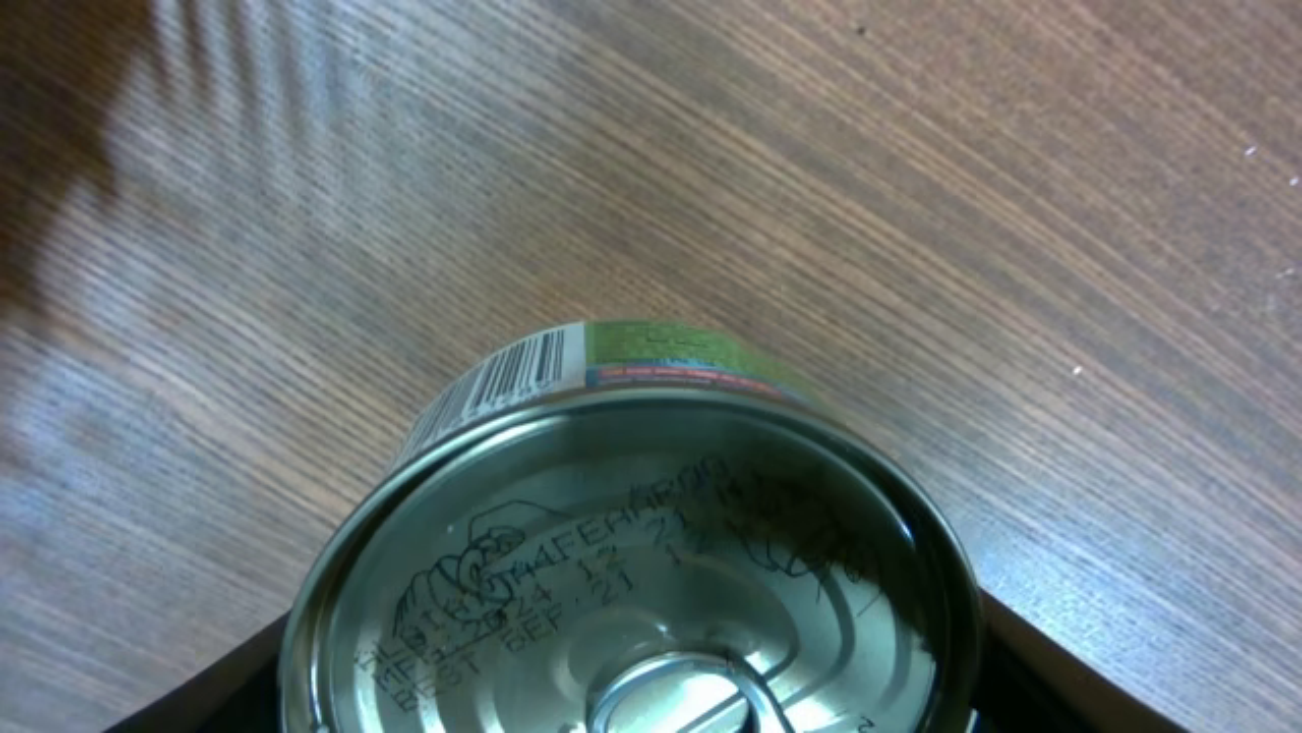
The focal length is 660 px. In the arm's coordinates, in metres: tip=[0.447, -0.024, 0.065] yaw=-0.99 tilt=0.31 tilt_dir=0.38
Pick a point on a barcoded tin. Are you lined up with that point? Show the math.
Barcoded tin: at (639, 556)
Where the gripper would land: (645, 601)
Gap right in the image ≈ -0.002 m
Gap up in the image ≈ 0.017 m
Image right, in the arm's axes = (cos(yaw), sin(yaw)) = (cos(-0.99), sin(-0.99)) = (0.549, -0.836)
Image up, in the arm's axes = (-sin(yaw), cos(yaw)) = (0.836, 0.549)
Move = gap right × image right + gap up × image up = -0.002 × (0.549, -0.836) + 0.017 × (0.836, 0.549) = (0.013, 0.011) m
New position = tip + move = (0.447, -0.024) + (0.013, 0.011) = (0.460, -0.013) m
Length of the move = √(0.013² + 0.011²) = 0.017 m
Lined up (within 0.02 m)? 0.017 < 0.02, so yes
